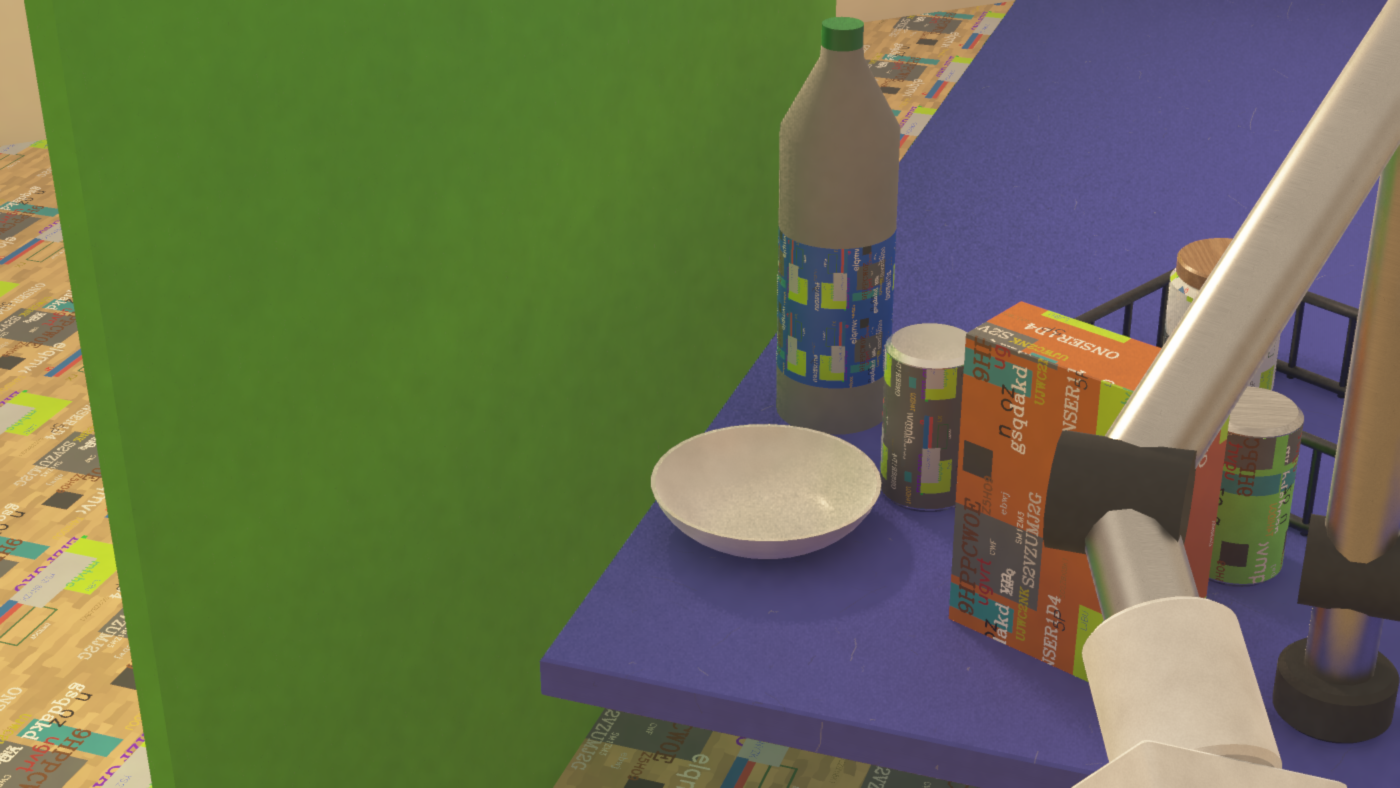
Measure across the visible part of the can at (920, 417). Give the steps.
Actual span ≈ 13.3 cm
Endpoints: (915, 510), (927, 323)
Span in pixels = √((927 − 915)² + (510 − 323)²) = 187 px
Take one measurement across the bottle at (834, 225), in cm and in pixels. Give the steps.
Actual span ≈ 8.6 cm
Endpoints: (778, 225), (895, 226)
Span in pixels = √((895 − 778)² + (226 − 225)²) = 117 px
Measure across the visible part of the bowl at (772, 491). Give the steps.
Actual span ≈ 15.8 cm
Endpoints: (653, 491), (879, 491)
Span in pixels = 879 − 653 = 226 px
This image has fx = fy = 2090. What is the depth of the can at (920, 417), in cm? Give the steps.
Depth = focal length × actual span / span in pixels = 2090 × 13.3 / 187 = 148.6 cm
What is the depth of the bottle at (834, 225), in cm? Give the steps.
Depth = focal length × actual span / span in pixels = 2090 × 8.6 / 117 = 153.6 cm
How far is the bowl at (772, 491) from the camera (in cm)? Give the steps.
Depth = focal length × actual span / span in pixels = 2090 × 15.8 / 226 = 146.1 cm
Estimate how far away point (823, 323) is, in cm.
155.0
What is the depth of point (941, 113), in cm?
220.4
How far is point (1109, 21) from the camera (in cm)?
247.3
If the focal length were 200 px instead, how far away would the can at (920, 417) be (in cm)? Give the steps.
Depth = focal length × actual span / span in pixels = 200 × 13.3 / 187 = 14.2 cm
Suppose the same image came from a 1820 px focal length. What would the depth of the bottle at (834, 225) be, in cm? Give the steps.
Depth = focal length × actual span / span in pixels = 1820 × 8.6 / 117 = 133.8 cm
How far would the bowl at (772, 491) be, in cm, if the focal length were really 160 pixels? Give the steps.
Depth = focal length × actual span / span in pixels = 160 × 15.8 / 226 = 11.2 cm
